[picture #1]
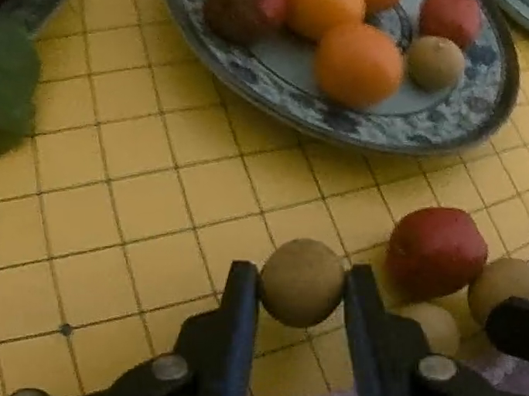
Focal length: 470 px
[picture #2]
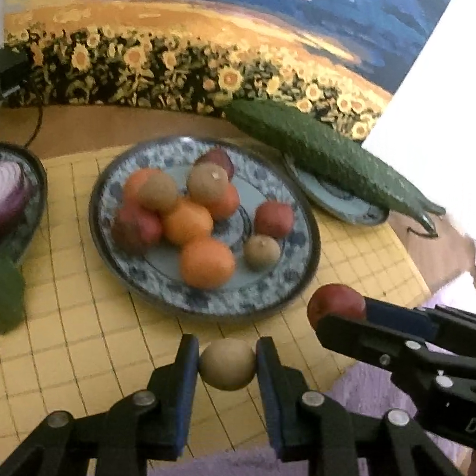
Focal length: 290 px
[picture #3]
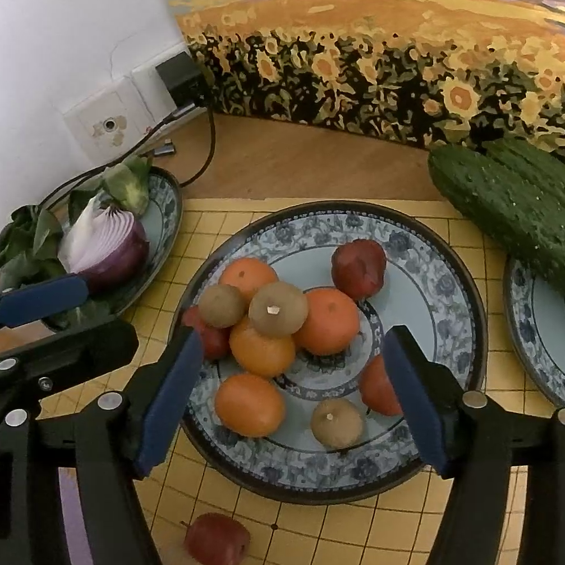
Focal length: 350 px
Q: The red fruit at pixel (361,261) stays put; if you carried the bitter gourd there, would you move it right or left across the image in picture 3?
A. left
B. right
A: A.
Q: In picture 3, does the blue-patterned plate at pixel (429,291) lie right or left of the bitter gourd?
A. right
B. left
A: B.
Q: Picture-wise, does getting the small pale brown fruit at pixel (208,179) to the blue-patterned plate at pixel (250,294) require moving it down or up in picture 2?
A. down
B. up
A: A.
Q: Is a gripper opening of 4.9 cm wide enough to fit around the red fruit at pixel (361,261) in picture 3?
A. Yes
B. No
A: A.
